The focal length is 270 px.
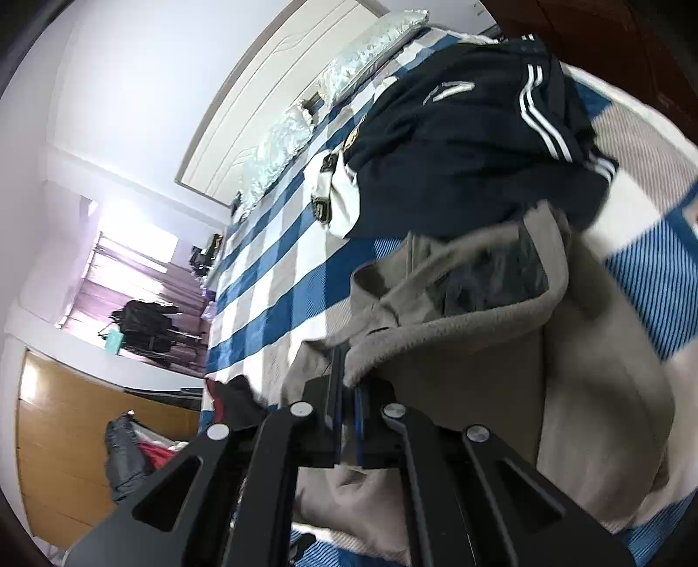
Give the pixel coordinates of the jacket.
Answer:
(501, 348)

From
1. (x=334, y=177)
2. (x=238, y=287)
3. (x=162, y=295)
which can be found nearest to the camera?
(x=334, y=177)

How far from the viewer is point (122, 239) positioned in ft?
10.660

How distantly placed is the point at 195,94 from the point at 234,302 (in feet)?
4.420

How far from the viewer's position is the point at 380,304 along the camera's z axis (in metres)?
0.350

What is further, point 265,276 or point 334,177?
point 265,276

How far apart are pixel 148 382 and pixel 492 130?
297.9 cm

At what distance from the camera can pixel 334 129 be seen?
0.981 metres

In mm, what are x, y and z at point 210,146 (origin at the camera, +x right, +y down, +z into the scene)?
(-924, -970, 1421)

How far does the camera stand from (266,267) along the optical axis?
0.960 meters

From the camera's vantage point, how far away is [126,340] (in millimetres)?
2031

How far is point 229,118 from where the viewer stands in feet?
4.219

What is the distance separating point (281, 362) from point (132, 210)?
89.62 inches

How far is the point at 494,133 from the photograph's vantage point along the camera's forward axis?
0.258 metres

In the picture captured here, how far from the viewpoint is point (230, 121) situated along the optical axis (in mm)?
1305

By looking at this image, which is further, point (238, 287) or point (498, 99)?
point (238, 287)

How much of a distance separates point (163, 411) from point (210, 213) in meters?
1.756

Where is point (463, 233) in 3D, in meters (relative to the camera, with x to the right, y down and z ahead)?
(0.156, -0.079, 0.336)
